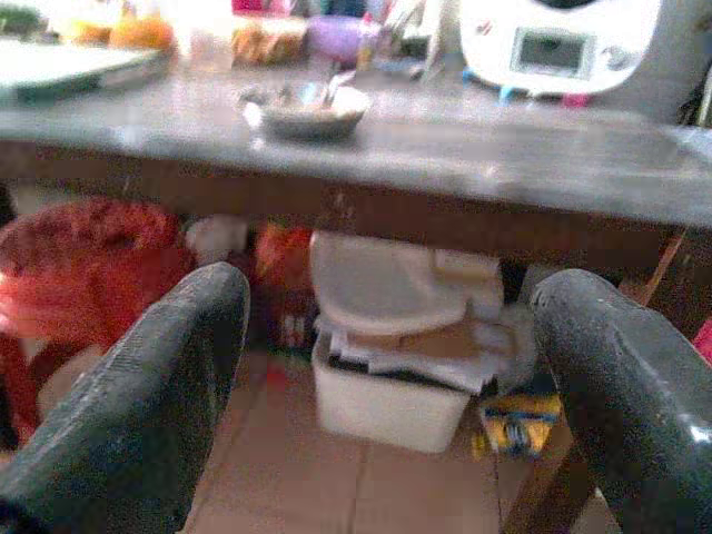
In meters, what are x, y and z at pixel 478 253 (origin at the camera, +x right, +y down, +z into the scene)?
(0.120, -0.008, 0.449)

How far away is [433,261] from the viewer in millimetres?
1020

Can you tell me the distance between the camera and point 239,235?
110.2cm

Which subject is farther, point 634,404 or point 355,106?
point 355,106

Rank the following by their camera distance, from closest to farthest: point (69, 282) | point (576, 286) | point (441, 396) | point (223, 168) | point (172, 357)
point (172, 357) → point (576, 286) → point (223, 168) → point (69, 282) → point (441, 396)

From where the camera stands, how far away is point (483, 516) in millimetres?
847

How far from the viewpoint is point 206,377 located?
7.5 cm

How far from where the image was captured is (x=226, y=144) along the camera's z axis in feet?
1.350

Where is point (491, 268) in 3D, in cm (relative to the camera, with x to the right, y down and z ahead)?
(28.9, 1.7, 98.4)

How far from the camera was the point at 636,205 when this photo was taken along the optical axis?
37.4 cm

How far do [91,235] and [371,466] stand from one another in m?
0.680

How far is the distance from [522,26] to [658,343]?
0.764m

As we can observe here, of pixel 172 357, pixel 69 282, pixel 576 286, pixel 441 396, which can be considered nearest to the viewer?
pixel 172 357

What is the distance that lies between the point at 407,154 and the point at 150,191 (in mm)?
274

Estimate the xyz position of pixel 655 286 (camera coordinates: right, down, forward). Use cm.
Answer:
(28.2, 2.4, 42.7)

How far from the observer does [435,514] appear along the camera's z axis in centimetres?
84.4

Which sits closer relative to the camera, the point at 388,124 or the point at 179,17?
the point at 388,124

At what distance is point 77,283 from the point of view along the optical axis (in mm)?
640

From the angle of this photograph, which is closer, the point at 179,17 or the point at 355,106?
the point at 355,106

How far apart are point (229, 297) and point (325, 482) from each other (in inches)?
35.61

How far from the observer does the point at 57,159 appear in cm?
45.1

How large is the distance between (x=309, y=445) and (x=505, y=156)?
0.747 meters

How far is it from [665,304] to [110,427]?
1.644 feet
